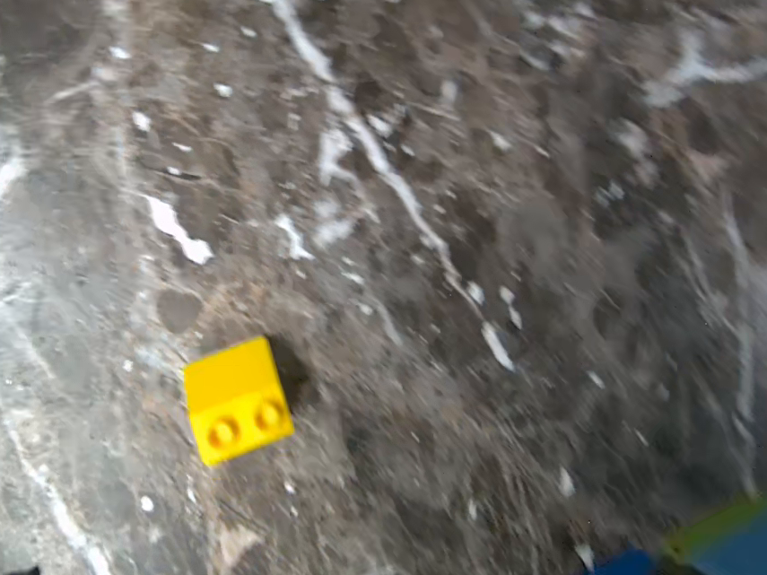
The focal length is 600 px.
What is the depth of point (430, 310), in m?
0.244
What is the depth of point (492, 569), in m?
0.240
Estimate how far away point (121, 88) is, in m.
0.236
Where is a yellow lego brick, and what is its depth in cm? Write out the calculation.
Position in the image: (236, 402)
Opposite edges: (221, 351), (249, 451)
Size in pixels = √((249 - 221)² + (451 - 351)²) = 104 px
Physical size ≈ 3.5 cm
Distance = focal length × physical size / size in pixels = 600 × 3.5 / 104 = 20.2 cm
